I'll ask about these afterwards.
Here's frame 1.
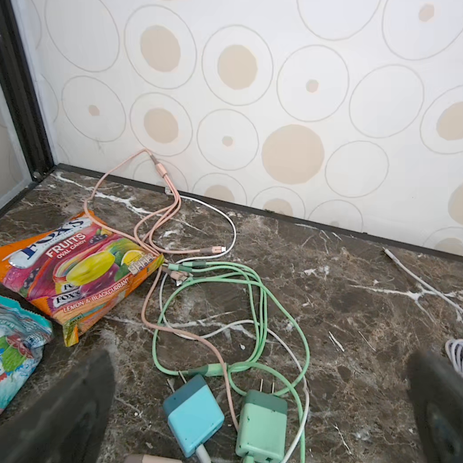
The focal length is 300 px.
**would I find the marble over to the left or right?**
right

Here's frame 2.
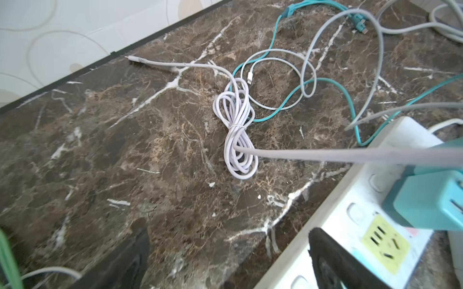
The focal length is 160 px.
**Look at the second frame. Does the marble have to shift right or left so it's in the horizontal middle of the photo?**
right

